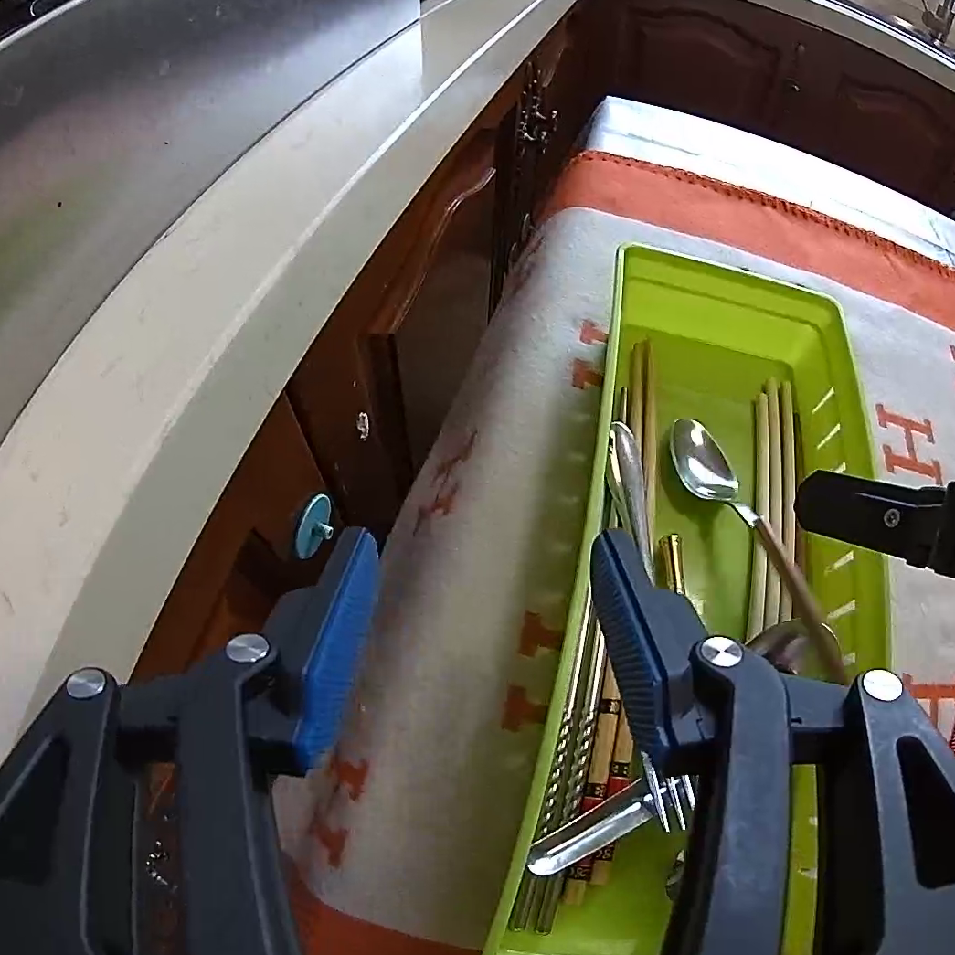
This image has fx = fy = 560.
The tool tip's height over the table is eight centimetres.
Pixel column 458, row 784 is zero centimetres above the table.
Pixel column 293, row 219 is ten centimetres above the table.
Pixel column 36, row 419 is ten centimetres above the table.
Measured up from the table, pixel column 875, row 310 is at zero centimetres.
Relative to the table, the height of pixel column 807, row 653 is two centimetres.
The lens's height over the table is twenty centimetres.
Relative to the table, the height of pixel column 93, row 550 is ten centimetres.
